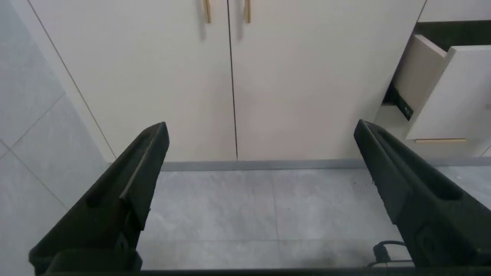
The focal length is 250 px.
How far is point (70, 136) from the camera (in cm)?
67.0
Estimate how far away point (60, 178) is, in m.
0.627
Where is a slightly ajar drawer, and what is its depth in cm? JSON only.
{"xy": [442, 77], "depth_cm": 51.7}
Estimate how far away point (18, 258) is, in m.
0.503
